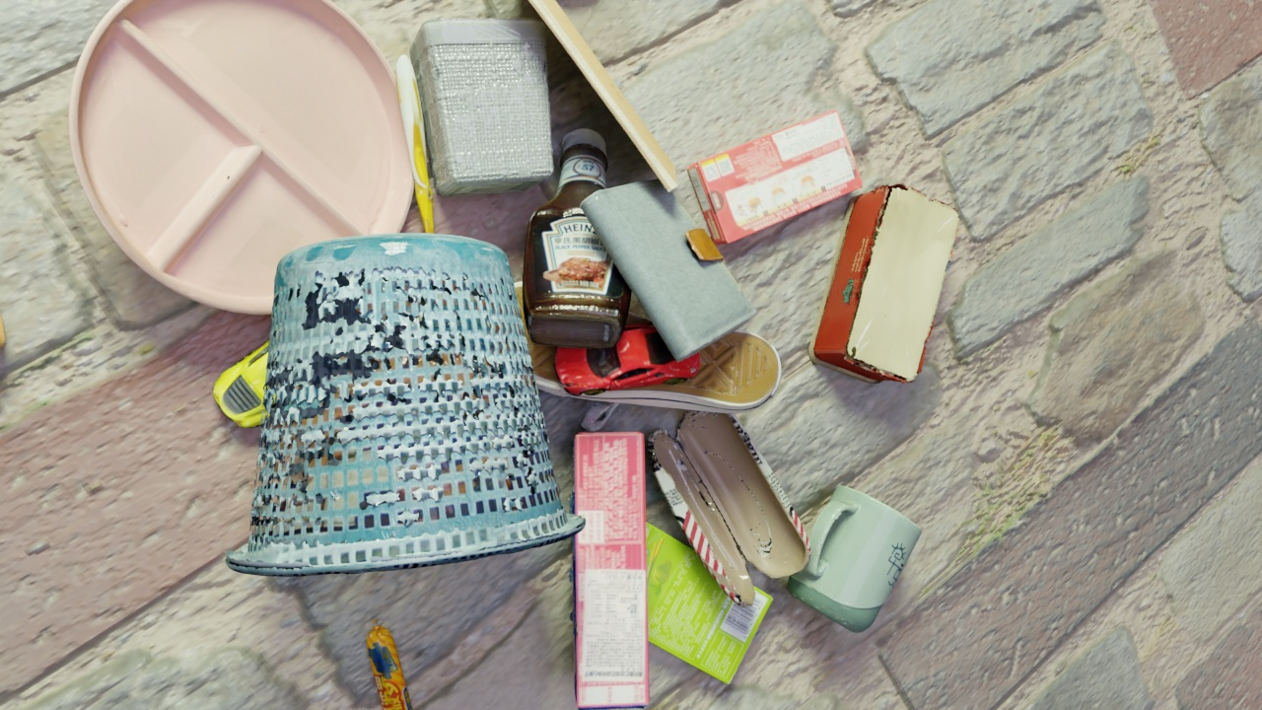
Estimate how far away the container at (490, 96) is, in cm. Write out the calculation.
Endpoints: (482, 18), (482, 194)
Actual size ≈ 13.2 cm
Size in pixels = 194 - 18 = 176 px
Focal length ≈ 900 px
Depth = focal length · actual size / size in pixels = 900 · 13.2 / 176 = 67.5 cm
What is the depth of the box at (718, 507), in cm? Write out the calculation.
Endpoints: (690, 411), (786, 577)
Actual size ≈ 15.9 cm
Size in pixels = √((786 - 690)² + (577 - 411)²) = 192 px
Depth = focal length · actual size / size in pixels = 900 · 15.9 / 192 = 74.5 cm
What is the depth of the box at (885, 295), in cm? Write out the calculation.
Endpoints: (914, 189), (859, 378)
Actual size ≈ 17.7 cm
Size in pixels = √((914 - 859)² + (378 - 189)²) = 197 px
Depth = focal length · actual size / size in pixels = 900 · 17.7 / 197 = 80.9 cm
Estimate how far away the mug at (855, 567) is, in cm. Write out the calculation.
Endpoints: (881, 501), (822, 614)
Actual size ≈ 11.0 cm
Size in pixels = √((881 - 822)² + (614 - 501)²) = 127 px
Depth = focal length · actual size / size in pixels = 900 · 11.0 / 127 = 78.0 cm
